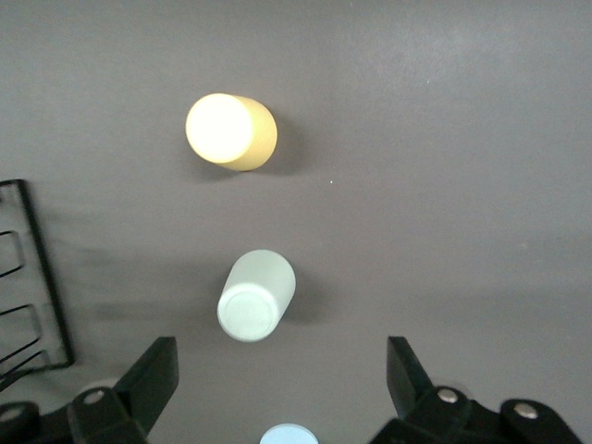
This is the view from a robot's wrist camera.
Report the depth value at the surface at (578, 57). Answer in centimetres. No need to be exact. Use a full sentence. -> The surface at (578, 57) lies at roughly 35 centimetres from the camera.
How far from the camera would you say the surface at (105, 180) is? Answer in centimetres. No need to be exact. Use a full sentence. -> The depth of the surface at (105, 180) is 39 centimetres.
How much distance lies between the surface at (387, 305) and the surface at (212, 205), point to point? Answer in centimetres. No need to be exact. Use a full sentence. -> A straight line from the surface at (387, 305) to the surface at (212, 205) would be 23 centimetres long.
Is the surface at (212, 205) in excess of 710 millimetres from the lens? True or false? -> false
